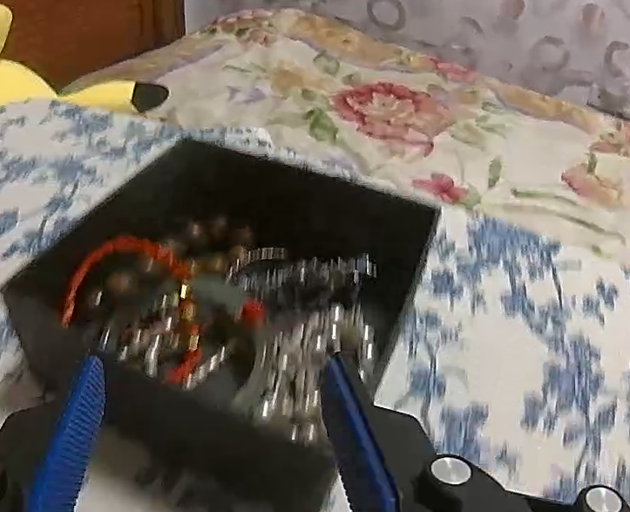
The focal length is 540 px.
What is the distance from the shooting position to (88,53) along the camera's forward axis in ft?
3.56

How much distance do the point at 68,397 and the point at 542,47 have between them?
2076 millimetres

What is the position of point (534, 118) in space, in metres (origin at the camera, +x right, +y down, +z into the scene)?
(0.514, -0.303, 1.132)

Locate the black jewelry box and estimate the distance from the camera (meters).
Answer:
(216, 308), 0.215 meters

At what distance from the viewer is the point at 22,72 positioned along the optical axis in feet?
2.01

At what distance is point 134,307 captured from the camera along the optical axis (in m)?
0.21

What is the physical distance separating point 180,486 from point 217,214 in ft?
0.45

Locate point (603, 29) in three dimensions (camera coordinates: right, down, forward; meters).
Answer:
(1.094, -0.788, 1.635)

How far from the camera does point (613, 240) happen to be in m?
0.81

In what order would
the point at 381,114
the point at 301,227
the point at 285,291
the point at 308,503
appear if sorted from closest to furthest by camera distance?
the point at 308,503, the point at 285,291, the point at 301,227, the point at 381,114

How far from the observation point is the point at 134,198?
0.735ft

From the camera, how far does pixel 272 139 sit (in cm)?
91.7

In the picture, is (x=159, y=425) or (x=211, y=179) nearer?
(x=159, y=425)

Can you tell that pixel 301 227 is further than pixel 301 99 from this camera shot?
No

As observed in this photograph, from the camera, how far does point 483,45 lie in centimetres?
186.6

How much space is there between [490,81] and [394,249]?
3.856 ft

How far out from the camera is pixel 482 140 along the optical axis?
1.02 metres

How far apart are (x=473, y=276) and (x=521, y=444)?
0.10m
